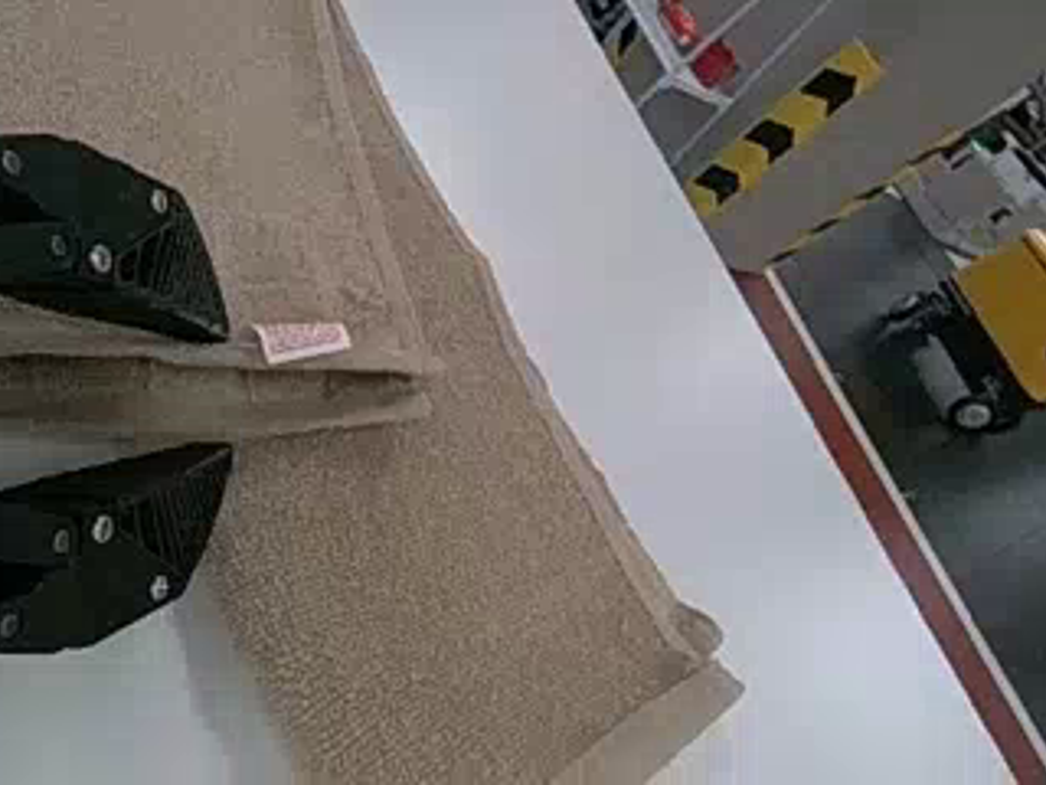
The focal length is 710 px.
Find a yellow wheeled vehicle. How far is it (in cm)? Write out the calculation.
Position in the image: (1018, 335)
Endpoints: (971, 263), (1044, 402)
Apparent span = sqrt((1044 - 971)^2 + (402 - 263)^2) = 157 px
Real span ≈ 73.2 cm
Depth = focal length * real span / apparent span = 710 * 73.2 / 157 = 331.0 cm
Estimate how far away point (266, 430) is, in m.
0.23
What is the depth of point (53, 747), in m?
0.17
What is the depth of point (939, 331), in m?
3.65
